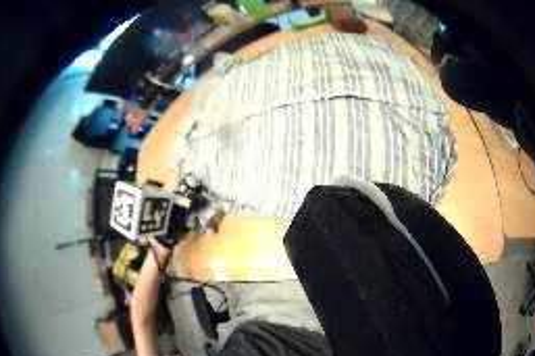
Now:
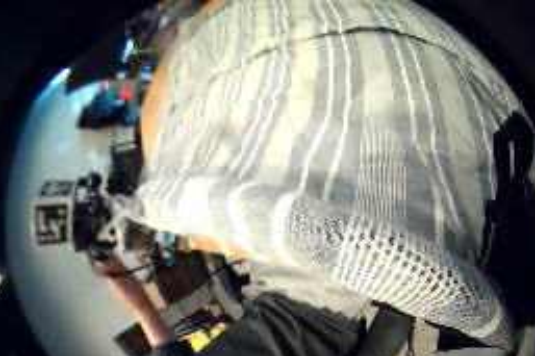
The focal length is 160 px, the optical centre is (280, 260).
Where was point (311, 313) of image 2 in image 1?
[291, 333]
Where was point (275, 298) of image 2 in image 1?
[258, 324]
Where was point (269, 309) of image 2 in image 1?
[253, 334]
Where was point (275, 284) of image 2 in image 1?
[256, 311]
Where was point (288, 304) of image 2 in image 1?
[271, 328]
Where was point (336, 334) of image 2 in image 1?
[315, 351]
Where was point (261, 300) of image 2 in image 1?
[244, 328]
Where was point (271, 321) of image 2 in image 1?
[256, 345]
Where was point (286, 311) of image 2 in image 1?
[269, 334]
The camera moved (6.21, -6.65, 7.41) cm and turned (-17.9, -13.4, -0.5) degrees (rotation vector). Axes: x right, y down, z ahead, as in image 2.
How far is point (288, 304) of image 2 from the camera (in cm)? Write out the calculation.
Match in image 1: (271, 328)
Lens distortion: small
Without the rotation = (271, 328) rotated by (17.9, 13.4, 0.5) degrees = (308, 275)
Parallax in y = 275 − 304 = -29 px
Pixels from centre = 275 − 260 = 15 px
Depth = (focal length × move down − pixels from centre × move ahead) / parallax = (160 × (-6.65) − 15 × 7.41) / (-29) = (-1064 − 111.15) / (-29) = -1175.15 / (-29) = 40.5 cm
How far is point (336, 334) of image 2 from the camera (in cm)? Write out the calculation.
Match in image 1: (315, 351)
Lens distortion: too large to triangulate
Estimated depth ≈ 37.0 cm
